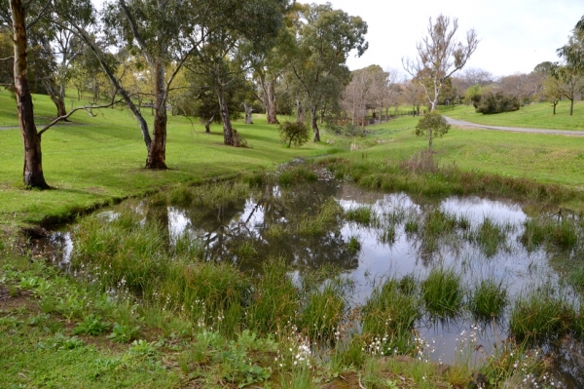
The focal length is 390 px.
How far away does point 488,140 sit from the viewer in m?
28.3

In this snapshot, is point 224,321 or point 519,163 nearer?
point 224,321

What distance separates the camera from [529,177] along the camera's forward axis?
1800cm

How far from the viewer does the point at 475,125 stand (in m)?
42.2

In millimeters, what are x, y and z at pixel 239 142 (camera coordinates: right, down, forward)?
(-3997, -3960, 30281)

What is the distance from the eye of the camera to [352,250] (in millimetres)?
9602

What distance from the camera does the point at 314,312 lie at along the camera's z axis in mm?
5719

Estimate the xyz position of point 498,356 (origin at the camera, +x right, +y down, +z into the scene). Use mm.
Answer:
(2470, 1930, 4711)

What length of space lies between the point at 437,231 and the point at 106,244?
832 centimetres

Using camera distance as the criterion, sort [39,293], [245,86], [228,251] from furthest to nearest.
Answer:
[245,86]
[228,251]
[39,293]

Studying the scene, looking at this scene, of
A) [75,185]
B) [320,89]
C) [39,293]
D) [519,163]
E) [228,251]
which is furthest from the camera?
[320,89]

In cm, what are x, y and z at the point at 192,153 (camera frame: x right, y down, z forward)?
(-618, -253, 2444)

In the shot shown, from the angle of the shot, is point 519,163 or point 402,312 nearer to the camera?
point 402,312

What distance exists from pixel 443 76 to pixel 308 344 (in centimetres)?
4307

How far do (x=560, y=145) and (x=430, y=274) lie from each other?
2273 cm

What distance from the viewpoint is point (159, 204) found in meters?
13.3

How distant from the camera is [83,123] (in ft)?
110

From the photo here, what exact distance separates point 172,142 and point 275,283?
2420cm

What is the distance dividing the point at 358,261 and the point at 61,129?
89.7ft

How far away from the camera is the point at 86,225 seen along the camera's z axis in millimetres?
8727

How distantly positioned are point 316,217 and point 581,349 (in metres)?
7.36

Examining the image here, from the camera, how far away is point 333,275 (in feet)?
26.0
